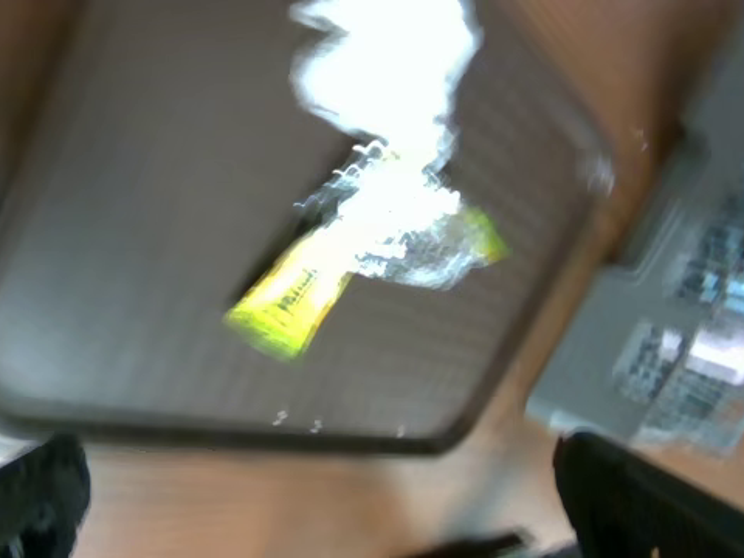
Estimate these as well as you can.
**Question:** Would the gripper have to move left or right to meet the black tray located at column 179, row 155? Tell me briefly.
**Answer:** Looks like left.

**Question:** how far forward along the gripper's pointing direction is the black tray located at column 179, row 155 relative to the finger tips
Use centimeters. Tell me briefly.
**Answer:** 15.7 centimeters along the approach axis.

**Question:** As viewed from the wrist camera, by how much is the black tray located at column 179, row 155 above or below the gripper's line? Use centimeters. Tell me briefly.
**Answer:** Just 2.3 centimeters up.

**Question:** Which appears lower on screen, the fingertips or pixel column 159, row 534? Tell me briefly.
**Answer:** Pixel column 159, row 534 is lower in the picture.

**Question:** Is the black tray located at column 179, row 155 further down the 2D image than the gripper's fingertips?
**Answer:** No.

